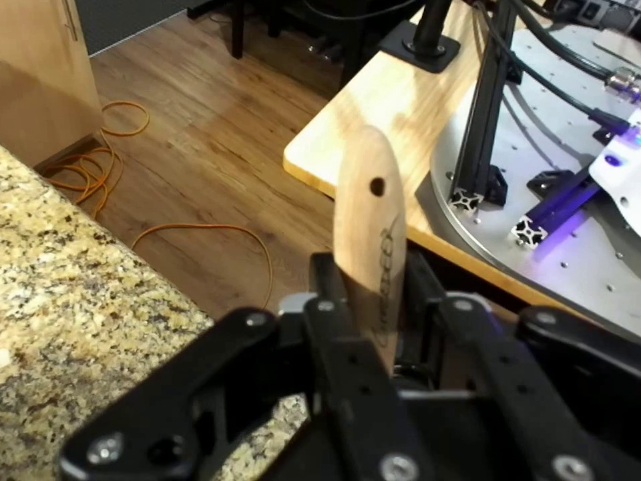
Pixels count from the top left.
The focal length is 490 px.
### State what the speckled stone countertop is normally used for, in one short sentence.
It is normally used as a work surface for tasks such as preparing food.

### What is the distance between the camera and the handle at pixel (x=368, y=201)?
148 millimetres.

### Q: distance between pixel (x=52, y=411) and pixel (x=207, y=51)?
1955 millimetres.

### Please verify whether the lens is less than 3000 millimetres from pixel (x=148, y=133). (Y/N)
Y.

### What's the depth of pixel (x=207, y=51) in this frame?
2038 millimetres.

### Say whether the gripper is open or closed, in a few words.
Closed around a wooden handle.

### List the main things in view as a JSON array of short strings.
["black gripper", "wooden handle", "speckled stone countertop", "wooden table", "round metal plate", "orange cord", "wood floor", "wooden cabinet", "black cables"]

